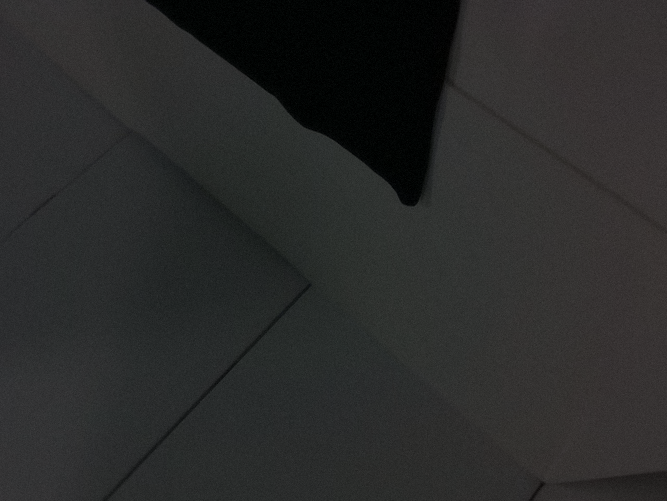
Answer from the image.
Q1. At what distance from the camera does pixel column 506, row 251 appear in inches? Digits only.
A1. 16.4

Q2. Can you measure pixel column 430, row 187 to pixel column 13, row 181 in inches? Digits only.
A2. 30.7

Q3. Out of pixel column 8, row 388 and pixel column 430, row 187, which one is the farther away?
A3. pixel column 8, row 388

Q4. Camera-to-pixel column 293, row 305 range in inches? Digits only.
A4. 35.2

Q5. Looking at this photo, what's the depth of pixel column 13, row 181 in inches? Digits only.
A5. 38.1

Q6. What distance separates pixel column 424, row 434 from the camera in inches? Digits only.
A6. 32.4

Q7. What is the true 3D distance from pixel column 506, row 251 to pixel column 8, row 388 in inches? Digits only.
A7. 28.6

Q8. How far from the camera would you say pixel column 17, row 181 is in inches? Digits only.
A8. 38.1

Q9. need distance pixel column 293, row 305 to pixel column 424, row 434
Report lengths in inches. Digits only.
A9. 9.7

